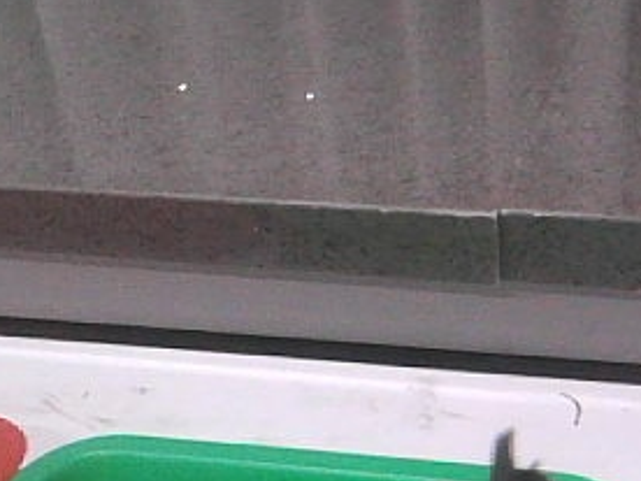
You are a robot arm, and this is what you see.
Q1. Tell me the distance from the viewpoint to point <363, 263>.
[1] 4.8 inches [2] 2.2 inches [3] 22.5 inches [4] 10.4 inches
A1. 3

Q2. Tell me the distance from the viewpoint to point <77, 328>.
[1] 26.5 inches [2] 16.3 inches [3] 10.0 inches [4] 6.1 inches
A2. 1

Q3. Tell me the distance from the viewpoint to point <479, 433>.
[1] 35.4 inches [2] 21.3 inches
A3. 2

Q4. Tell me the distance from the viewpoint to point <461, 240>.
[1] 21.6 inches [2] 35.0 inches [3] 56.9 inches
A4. 1

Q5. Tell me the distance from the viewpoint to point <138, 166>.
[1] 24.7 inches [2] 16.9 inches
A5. 1

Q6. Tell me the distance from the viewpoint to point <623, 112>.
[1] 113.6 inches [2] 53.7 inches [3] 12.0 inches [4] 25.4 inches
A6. 4

